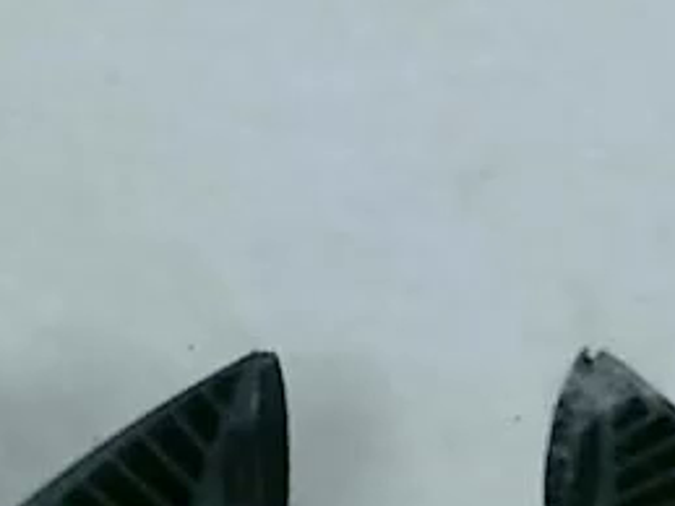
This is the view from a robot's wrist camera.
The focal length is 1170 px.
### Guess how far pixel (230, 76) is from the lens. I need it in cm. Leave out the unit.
18.1

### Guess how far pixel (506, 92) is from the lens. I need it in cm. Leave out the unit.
18.9

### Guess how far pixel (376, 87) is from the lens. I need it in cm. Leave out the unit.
18.5

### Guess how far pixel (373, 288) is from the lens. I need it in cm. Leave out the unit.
17.9

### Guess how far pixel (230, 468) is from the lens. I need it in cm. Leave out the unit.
12.1

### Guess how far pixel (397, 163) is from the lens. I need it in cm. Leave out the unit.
18.4

